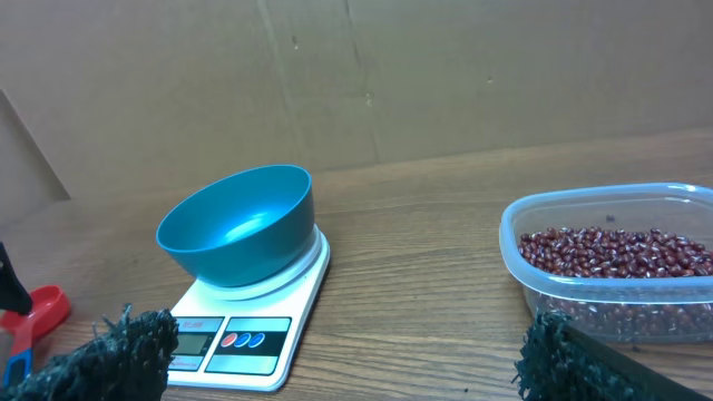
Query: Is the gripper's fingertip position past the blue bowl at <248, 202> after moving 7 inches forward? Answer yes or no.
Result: no
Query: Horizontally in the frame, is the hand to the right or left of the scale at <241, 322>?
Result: right
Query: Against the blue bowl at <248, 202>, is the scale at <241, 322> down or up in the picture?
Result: down
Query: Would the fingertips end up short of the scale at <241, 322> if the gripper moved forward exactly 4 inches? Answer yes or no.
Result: yes
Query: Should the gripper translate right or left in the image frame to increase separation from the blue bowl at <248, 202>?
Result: right
